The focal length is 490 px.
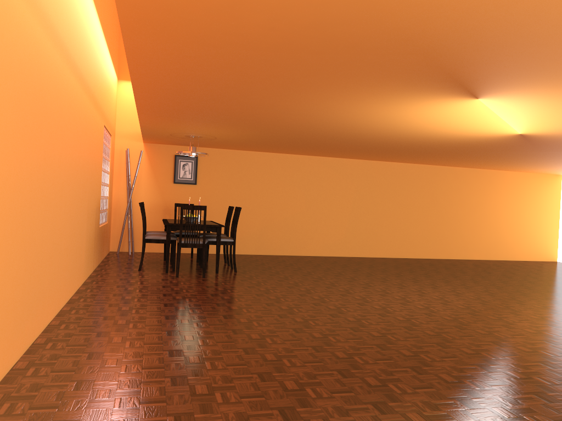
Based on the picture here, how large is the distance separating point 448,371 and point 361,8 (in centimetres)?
190

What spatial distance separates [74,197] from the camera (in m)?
3.97

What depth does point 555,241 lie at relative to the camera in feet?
31.6

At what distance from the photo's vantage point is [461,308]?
4381mm

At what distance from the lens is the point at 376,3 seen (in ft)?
6.70

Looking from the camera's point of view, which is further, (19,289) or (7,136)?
(19,289)

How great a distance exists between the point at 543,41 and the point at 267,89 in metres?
1.89

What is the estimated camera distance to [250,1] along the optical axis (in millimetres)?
2087

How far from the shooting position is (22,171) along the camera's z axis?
238 centimetres

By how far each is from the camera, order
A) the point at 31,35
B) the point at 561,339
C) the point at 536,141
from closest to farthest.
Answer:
the point at 31,35
the point at 561,339
the point at 536,141

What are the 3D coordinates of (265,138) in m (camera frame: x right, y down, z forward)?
(-0.20, -0.95, 6.39)

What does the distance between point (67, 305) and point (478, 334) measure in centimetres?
305

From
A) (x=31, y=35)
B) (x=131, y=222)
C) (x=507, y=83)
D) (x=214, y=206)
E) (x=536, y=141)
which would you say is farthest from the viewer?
(x=214, y=206)

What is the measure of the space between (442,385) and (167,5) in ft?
7.27

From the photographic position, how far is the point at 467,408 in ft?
7.00

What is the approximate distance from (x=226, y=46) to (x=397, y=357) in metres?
2.02

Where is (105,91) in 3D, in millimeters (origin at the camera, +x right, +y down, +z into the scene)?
(-2116, -1434, 5874)

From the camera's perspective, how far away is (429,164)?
8.73 metres

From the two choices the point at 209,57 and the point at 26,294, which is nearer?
the point at 26,294

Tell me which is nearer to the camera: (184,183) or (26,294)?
(26,294)

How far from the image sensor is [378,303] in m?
4.42

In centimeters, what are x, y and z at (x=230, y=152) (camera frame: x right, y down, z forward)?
(-82, -95, 796)

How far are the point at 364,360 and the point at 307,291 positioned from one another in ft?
6.92
